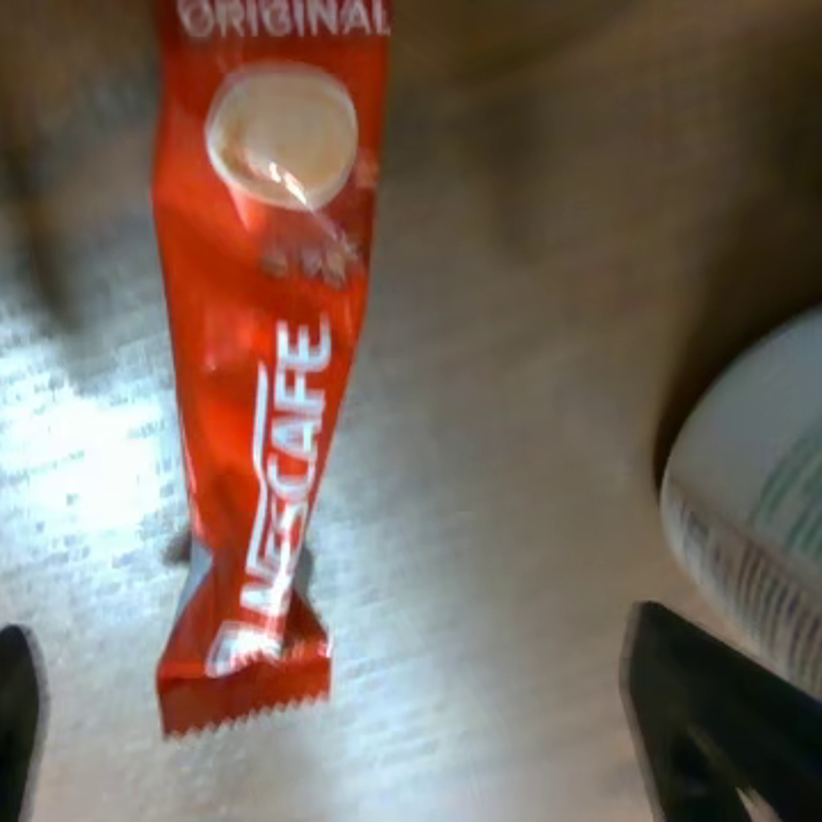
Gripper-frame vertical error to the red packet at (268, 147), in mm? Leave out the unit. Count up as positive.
64
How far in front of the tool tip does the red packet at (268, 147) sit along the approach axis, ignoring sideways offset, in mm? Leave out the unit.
12
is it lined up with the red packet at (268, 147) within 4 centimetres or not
nope
